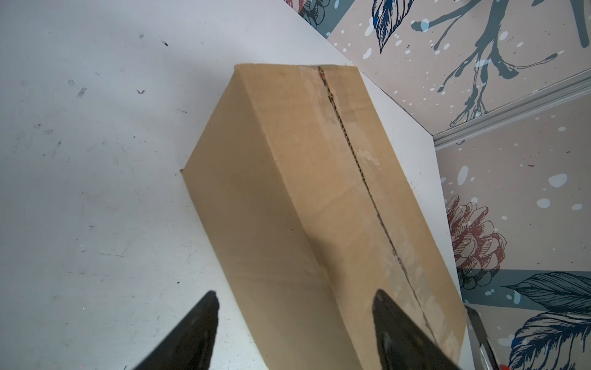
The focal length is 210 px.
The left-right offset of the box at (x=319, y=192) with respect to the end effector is 1.6 centimeters to the right.
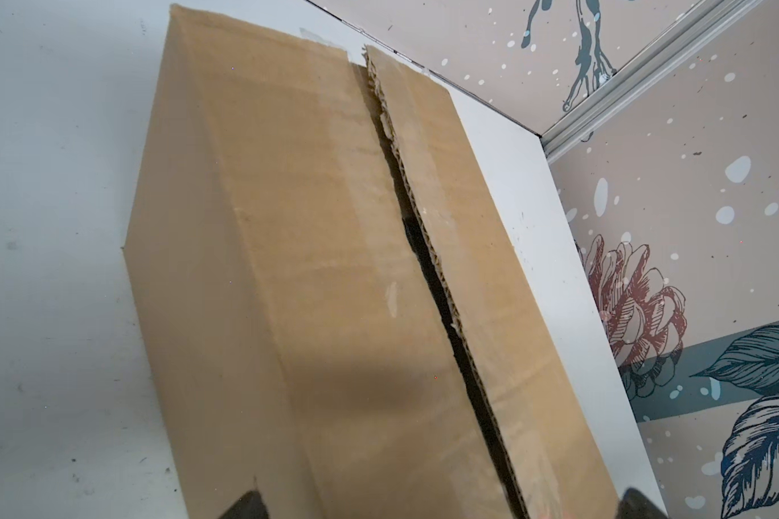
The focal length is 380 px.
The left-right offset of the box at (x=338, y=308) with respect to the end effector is 3.0 centimeters to the left.
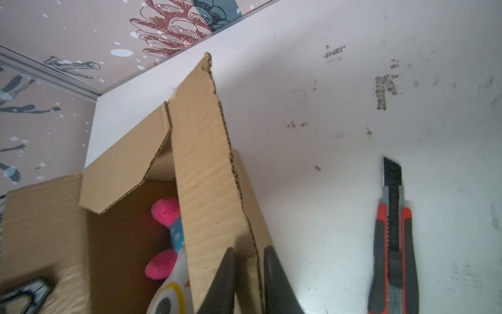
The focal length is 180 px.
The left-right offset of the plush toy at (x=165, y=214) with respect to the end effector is 11.2 centimeters to the left.
